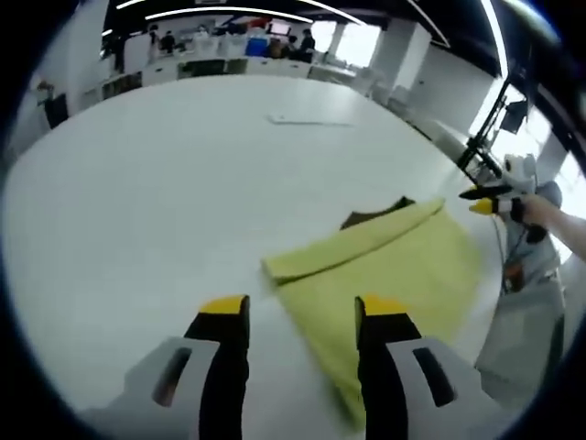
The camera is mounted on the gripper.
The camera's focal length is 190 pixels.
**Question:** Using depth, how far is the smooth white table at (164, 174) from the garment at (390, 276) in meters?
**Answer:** 0.321

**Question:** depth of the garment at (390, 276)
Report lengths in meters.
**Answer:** 0.196

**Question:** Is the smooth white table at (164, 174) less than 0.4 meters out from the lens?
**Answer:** yes

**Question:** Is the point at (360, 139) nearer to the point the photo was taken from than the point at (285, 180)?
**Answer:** no

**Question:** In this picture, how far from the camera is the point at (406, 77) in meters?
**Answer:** 2.986

